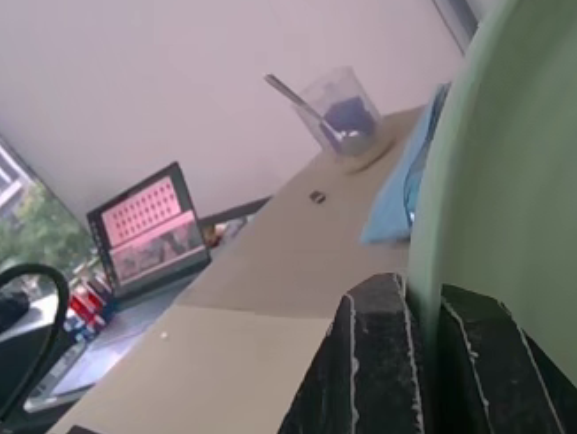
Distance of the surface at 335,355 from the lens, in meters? Somewhere near 0.074 meters.
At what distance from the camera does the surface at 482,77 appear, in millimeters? It's 91 millimeters away.
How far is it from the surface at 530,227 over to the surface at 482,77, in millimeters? Somewhere around 37 millimeters.
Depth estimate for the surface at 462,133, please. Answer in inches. Somewhere near 3.5 inches.
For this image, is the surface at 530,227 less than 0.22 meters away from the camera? Yes
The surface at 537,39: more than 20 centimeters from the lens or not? No
